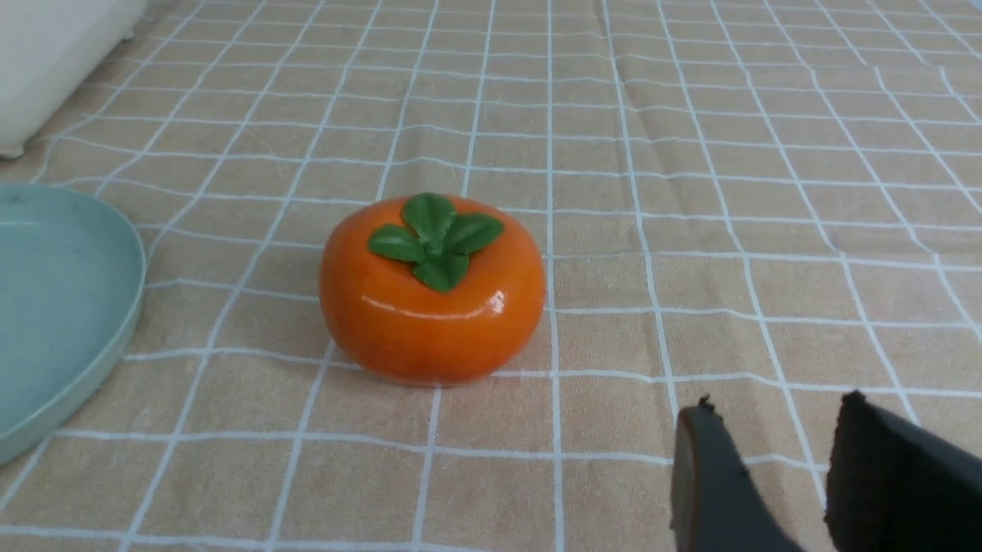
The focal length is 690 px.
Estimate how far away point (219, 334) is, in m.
0.304
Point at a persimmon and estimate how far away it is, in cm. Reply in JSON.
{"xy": [431, 261], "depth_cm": 26.1}
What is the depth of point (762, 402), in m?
0.284
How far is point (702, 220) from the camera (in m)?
0.380
